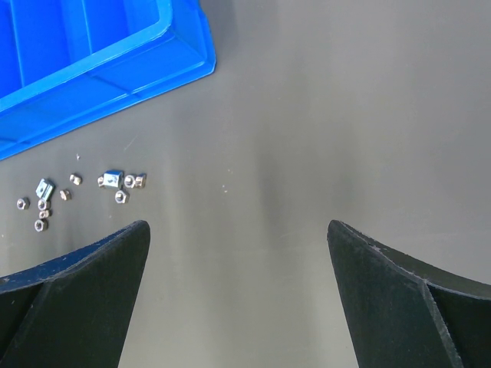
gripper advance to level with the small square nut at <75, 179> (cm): 14
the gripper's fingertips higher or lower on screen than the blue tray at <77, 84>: lower
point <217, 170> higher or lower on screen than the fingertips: higher
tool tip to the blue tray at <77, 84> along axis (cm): 14
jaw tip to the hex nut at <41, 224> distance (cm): 30
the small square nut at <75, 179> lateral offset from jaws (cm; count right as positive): -18
